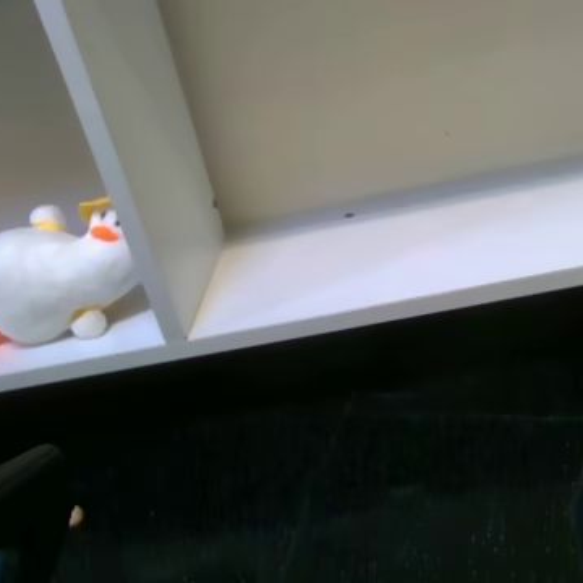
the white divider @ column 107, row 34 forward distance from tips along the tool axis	24.6 cm.
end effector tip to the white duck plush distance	29.3 cm.
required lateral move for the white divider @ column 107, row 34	Left.
